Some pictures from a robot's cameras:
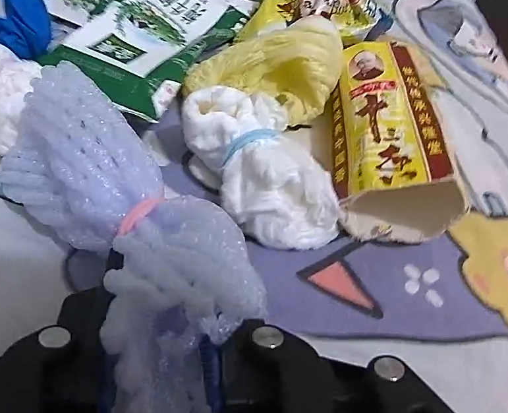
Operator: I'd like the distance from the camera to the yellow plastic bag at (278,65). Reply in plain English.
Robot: About 20.7 cm.
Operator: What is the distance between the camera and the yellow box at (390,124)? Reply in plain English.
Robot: About 17.8 cm.
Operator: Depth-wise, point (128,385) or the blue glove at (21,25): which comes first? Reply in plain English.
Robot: Looks like point (128,385).
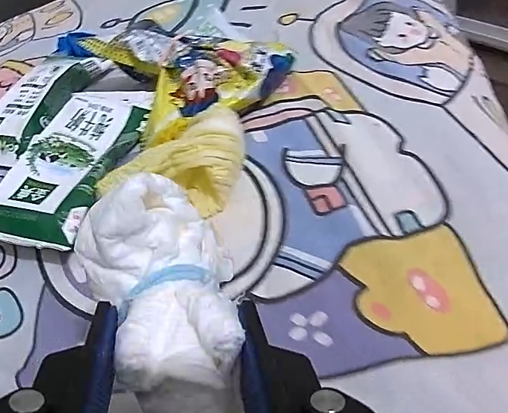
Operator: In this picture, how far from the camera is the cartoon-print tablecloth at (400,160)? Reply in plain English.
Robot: Roughly 27.6 cm from the viewpoint.
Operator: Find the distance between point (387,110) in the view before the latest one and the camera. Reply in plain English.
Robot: Looks like 18.4 cm.
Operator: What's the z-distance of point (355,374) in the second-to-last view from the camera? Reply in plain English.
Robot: I'd estimate 8.2 cm.
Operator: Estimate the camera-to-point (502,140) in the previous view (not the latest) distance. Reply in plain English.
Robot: The depth is 24.4 cm.
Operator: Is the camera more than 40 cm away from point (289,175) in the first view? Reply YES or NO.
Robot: NO
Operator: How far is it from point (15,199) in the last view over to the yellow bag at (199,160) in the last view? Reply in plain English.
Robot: The distance is about 12.4 cm.
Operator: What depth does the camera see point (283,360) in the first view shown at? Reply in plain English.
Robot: The camera is 7.9 cm from point (283,360) in the first view shown.
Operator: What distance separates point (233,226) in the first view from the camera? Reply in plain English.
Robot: Approximately 11.7 cm.
